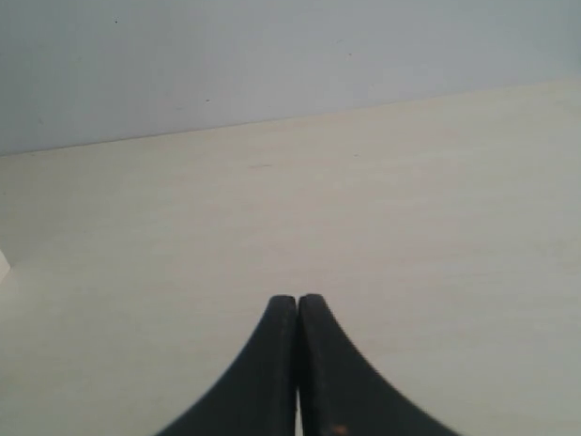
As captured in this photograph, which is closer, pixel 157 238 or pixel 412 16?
pixel 157 238

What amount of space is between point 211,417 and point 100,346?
330 mm

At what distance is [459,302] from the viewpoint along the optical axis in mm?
350

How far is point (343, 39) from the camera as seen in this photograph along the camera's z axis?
23.49 inches

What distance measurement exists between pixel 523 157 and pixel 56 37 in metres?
0.577

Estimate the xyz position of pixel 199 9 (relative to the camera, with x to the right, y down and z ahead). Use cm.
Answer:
(-11.3, -25.9, 57.1)

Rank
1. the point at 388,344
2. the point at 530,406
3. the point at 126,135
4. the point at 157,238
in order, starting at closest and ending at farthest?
the point at 530,406 → the point at 388,344 → the point at 157,238 → the point at 126,135

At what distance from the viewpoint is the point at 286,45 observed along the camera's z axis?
59.9 centimetres

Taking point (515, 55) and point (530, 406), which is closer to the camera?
point (530, 406)

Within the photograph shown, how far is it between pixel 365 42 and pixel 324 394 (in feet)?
1.940

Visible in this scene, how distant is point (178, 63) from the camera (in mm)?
608

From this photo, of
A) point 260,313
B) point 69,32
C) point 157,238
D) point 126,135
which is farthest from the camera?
point 126,135

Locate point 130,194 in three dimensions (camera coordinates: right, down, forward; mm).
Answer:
(-186, -28, 540)

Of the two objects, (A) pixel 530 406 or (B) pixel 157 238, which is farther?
(B) pixel 157 238

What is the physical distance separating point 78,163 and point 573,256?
577 millimetres

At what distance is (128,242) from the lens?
0.464m

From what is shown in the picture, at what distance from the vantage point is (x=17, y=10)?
0.566 meters

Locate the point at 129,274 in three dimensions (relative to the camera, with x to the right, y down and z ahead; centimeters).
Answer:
(-14.7, 5.1, 42.5)

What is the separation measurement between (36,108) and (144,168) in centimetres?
19.7

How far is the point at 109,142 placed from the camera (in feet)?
2.185

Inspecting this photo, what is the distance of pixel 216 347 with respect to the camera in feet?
1.136

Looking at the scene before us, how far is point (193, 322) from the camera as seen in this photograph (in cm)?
36.8

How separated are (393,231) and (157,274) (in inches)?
8.58
